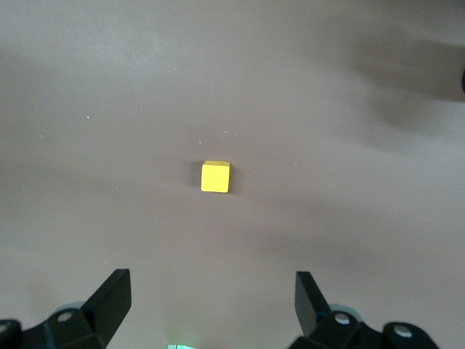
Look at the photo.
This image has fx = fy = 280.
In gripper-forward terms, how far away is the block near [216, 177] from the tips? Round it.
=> 14 inches from the fingertips.
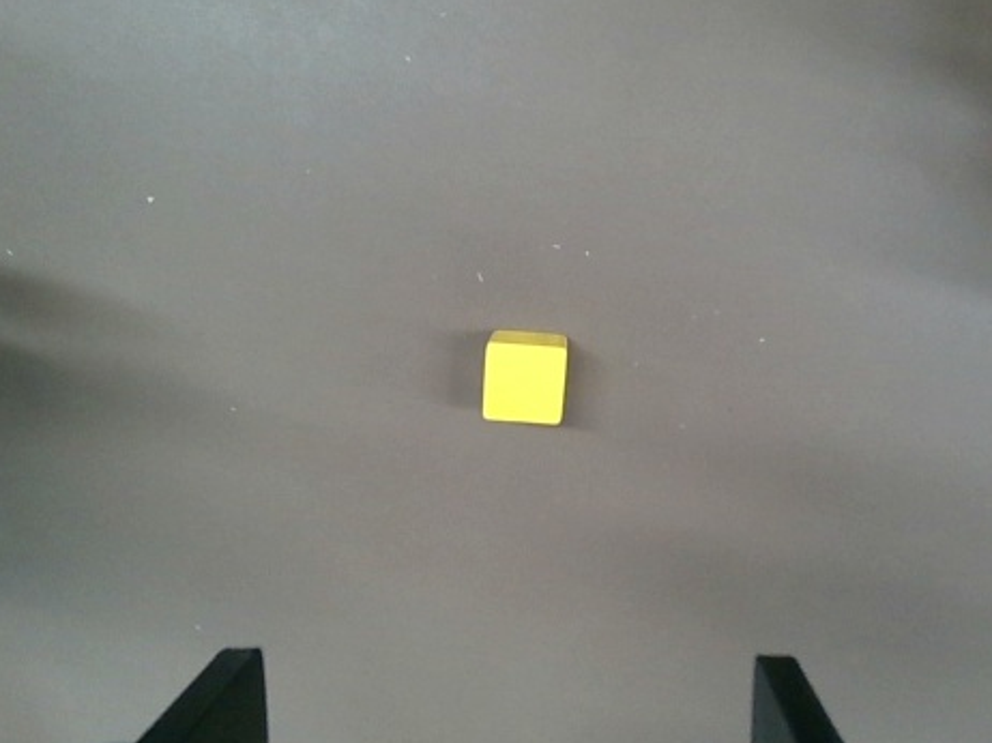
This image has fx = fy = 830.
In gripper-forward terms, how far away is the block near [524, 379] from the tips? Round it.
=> 14 inches from the fingertips.
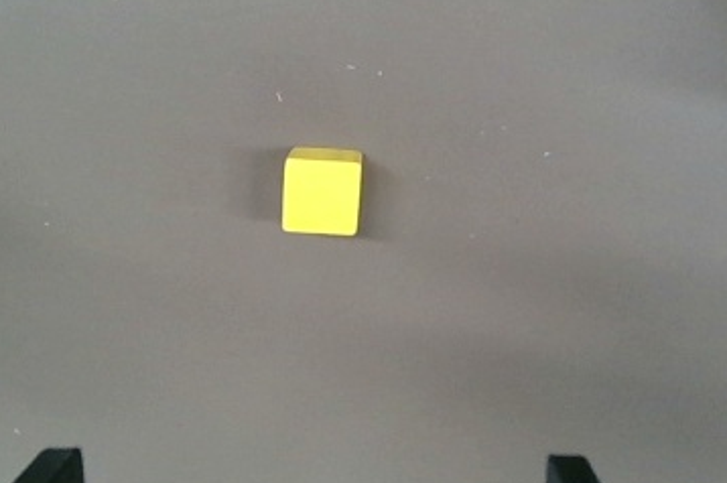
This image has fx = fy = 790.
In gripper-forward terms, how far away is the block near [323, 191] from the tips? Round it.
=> 14 inches from the fingertips.
